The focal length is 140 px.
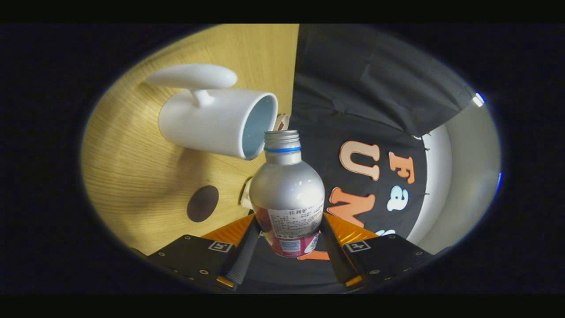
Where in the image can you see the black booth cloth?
(362,88)

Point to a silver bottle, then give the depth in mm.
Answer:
[286, 190], 96 mm

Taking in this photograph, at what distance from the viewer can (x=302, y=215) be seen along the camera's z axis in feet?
0.329

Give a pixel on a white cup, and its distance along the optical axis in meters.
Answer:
(216,121), 0.077 meters

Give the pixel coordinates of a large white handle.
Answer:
[192,77]

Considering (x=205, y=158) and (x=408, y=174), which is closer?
(x=205, y=158)

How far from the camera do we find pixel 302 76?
2.159ft

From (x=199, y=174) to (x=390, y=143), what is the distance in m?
1.085

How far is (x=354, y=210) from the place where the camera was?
0.736 m

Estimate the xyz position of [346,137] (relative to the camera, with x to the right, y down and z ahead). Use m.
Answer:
(0.380, -0.202, 0.850)

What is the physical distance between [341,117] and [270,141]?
0.902m

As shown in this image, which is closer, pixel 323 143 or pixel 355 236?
pixel 355 236

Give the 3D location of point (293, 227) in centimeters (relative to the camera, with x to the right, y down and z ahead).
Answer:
(0.5, 5.6, 10.4)

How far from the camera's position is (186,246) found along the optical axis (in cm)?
6.0

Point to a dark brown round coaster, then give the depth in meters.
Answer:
(202, 203), 0.239 meters

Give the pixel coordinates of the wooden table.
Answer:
(132, 168)

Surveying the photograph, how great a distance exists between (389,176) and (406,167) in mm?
192

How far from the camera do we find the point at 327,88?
0.703 m

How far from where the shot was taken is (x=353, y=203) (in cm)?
74.8

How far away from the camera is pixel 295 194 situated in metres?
0.096

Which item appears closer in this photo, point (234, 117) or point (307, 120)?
point (234, 117)

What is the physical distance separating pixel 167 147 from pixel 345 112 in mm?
969

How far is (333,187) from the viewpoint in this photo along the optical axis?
0.783m
